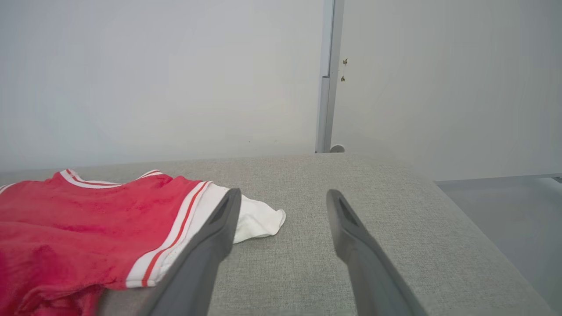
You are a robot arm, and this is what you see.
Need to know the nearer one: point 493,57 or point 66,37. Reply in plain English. It looks like point 66,37 is nearer.
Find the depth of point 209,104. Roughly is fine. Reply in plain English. It's roughly 477 mm from the lens.
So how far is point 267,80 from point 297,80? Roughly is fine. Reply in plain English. They're about 66 mm apart.
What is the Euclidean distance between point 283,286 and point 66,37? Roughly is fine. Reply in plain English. Just about 560 mm.
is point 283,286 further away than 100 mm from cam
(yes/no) Yes.
